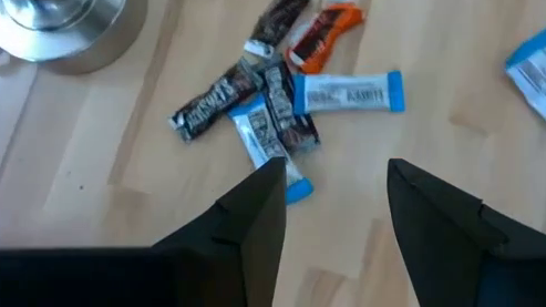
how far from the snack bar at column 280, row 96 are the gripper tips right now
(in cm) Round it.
19
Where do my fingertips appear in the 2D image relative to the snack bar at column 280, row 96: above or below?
below
